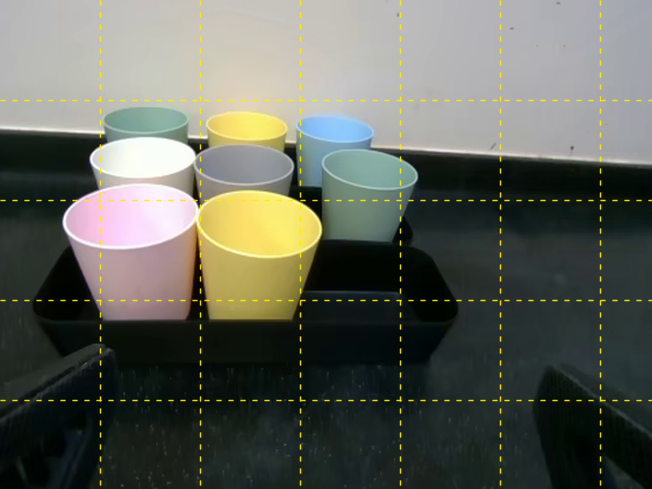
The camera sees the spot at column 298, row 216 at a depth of 29.8 centimeters.
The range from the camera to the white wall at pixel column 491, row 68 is 48.8 centimeters.
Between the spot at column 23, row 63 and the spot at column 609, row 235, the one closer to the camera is the spot at column 23, row 63.
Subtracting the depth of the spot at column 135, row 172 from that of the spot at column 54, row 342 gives -10.7 centimeters.
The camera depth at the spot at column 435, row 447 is 25.4 centimeters.
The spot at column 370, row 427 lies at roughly 26.0 centimeters from the camera.
